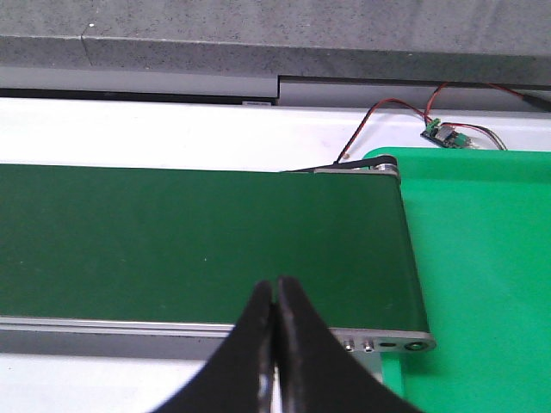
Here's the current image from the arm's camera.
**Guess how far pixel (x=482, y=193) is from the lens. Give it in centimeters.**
46.1 centimeters from the camera.

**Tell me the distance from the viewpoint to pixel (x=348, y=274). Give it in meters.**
I'd estimate 0.323 meters.

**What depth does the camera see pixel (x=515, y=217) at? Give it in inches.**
I'd estimate 17.3 inches.

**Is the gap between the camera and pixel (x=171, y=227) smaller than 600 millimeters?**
Yes

